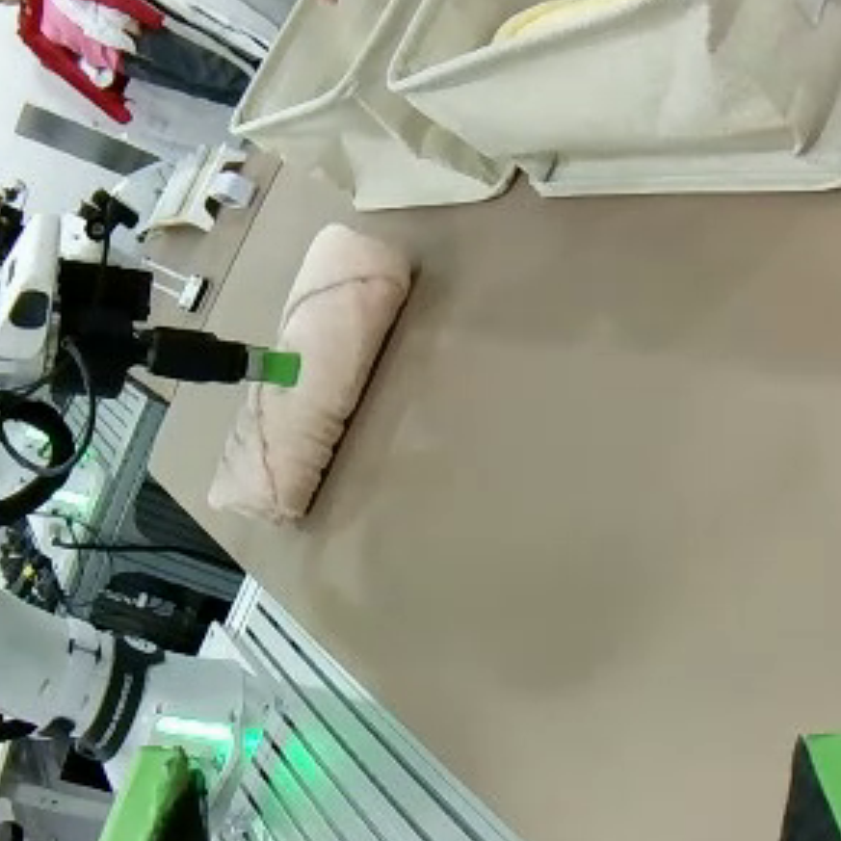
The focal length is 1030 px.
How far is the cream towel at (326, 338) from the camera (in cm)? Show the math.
Actual size ~ 21.2 cm
Edge pixels: (247, 512), (374, 237)
Apparent size = sqrt((374 - 247)**2 + (512 - 237)**2) = 303 px
Distance = focal length * actual size / apparent size = 1030 * 21.2 / 303 = 72.1 cm
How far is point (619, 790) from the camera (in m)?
0.404
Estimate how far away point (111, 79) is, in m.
4.085
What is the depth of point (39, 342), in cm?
59.9
